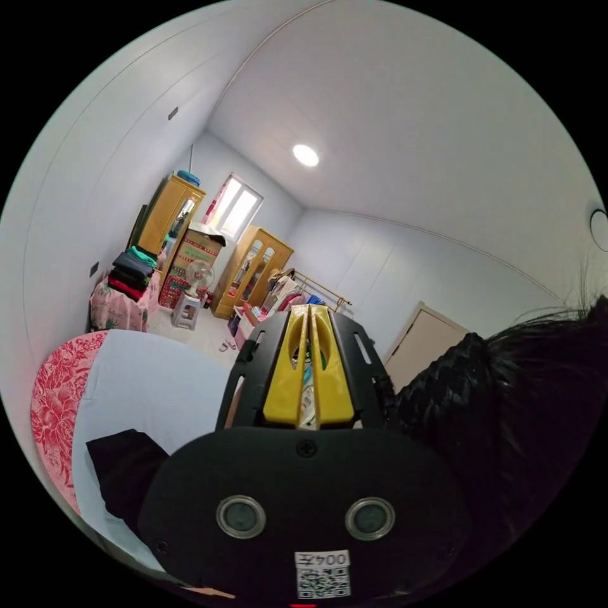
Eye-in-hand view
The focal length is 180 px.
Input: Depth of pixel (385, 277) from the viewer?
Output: 2.61 meters.
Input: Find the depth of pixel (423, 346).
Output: 2.06 meters.
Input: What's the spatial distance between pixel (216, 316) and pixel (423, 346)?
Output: 3.71 meters.
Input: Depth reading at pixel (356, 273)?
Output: 2.92 meters.
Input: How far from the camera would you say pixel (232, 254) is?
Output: 3.55 meters.
